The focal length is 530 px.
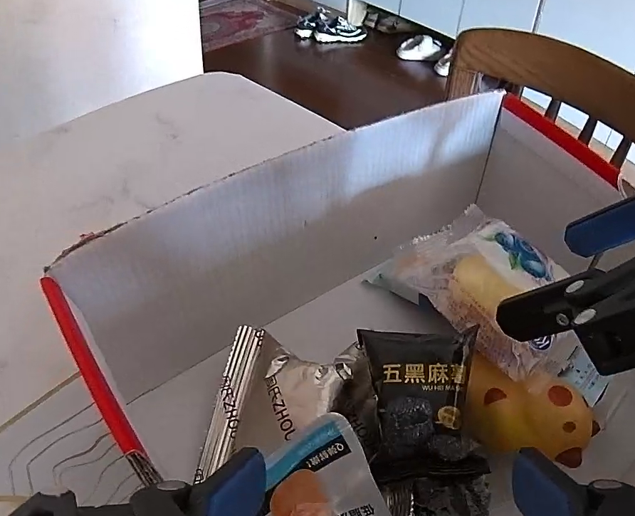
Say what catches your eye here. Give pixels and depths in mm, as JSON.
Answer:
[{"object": "yellow spotted toy", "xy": [531, 418], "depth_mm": 219}, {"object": "silver pack", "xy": [289, 397], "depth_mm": 235}, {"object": "black snack pack", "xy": [421, 397], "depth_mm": 212}, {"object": "white cardboard box", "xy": [282, 233], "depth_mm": 277}]

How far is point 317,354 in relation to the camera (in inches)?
11.86

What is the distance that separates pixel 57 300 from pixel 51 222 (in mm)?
225

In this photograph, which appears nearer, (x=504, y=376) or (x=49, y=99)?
(x=504, y=376)

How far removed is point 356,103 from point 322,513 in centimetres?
196.3

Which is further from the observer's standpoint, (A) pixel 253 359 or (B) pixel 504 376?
(A) pixel 253 359

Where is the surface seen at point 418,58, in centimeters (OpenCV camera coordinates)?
(42.8, -91.3, 227.3)

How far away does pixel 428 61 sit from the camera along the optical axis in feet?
7.541

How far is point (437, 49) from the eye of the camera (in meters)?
2.233

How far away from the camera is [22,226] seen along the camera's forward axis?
0.382m

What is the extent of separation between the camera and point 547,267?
0.806 feet

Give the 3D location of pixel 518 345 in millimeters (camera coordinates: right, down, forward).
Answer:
(91, 39, 227)

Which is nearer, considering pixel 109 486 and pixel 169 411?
pixel 109 486

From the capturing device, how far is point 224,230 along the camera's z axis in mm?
251

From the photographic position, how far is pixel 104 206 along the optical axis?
39.6 cm

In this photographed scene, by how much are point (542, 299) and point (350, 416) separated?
0.326 ft

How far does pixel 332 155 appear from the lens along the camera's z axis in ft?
0.872

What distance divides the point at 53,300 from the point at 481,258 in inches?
7.46
